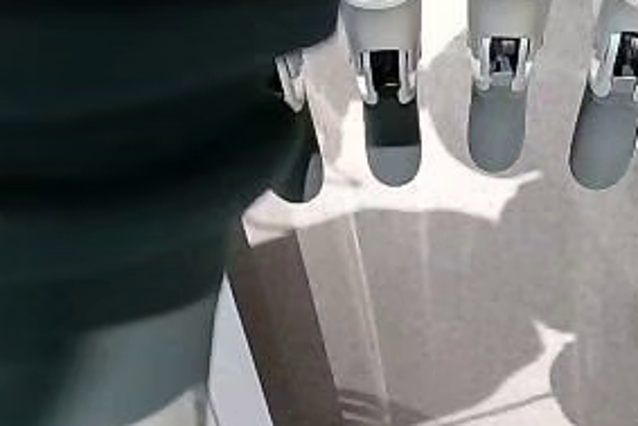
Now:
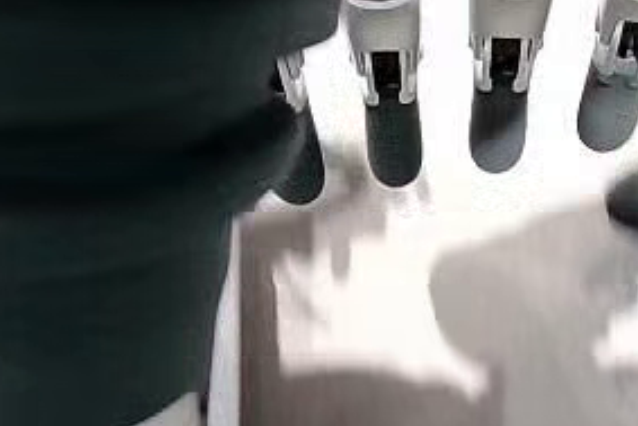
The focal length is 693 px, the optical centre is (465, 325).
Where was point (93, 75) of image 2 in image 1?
on the gripper
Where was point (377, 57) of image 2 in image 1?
on the gripper
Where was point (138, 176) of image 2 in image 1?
on the gripper
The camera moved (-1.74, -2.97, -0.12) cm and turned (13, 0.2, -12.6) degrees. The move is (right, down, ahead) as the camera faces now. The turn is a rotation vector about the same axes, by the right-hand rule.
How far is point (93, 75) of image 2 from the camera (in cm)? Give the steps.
Same point in image 1: it moves with the camera, so can't triangulate
Depth ~ 4.6 cm
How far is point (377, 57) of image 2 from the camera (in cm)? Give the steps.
Same point in image 1: it moves with the camera, so can't triangulate
Depth ~ 14.0 cm
